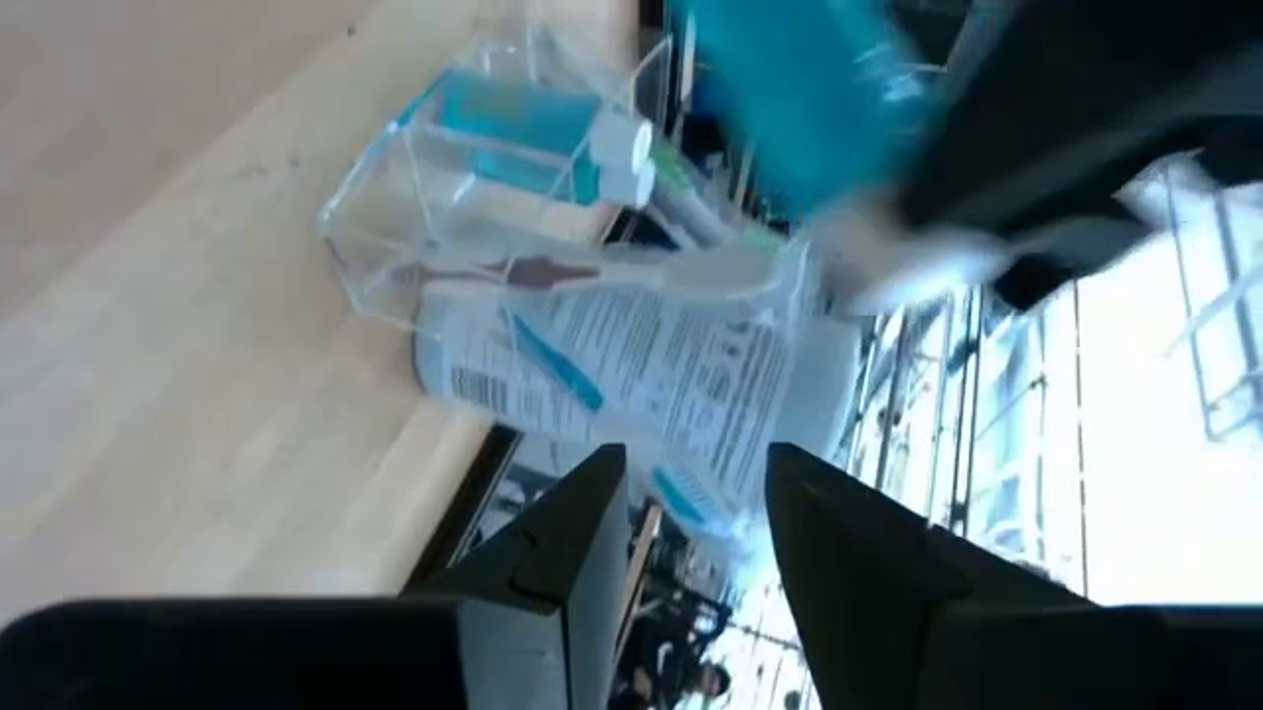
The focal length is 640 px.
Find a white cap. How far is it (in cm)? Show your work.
Position in the image: (620, 135)
Opposite edges: (588, 136), (651, 141)
Span in the image = sqrt((651 - 588)**2 + (141 - 136)**2) = 63 px
True span ~ 2.7 cm
Distance = focal length * true span / span in the image = 640 * 2.7 / 63 = 27.4 cm
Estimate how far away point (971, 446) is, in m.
3.910
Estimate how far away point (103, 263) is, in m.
0.164
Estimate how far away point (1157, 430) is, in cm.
332.5
